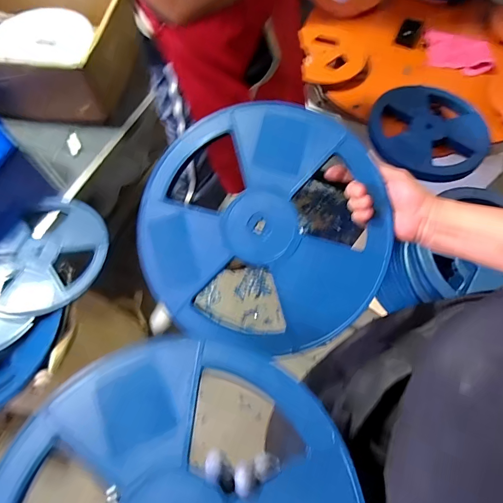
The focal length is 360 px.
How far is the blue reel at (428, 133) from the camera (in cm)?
101.3
